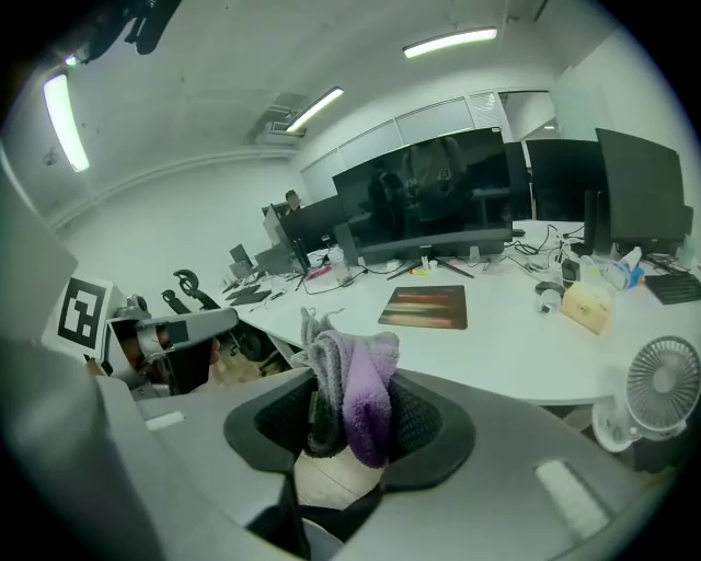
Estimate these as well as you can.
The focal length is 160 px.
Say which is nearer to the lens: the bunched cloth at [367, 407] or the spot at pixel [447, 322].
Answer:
bunched cloth at [367, 407]
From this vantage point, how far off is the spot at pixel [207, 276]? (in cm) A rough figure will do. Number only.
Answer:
235
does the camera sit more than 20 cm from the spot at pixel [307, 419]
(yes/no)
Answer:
no
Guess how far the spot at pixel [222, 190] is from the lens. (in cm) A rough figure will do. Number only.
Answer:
246
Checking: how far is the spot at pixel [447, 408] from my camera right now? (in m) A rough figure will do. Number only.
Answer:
0.05
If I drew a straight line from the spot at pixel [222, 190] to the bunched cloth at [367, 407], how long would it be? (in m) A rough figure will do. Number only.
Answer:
3.88
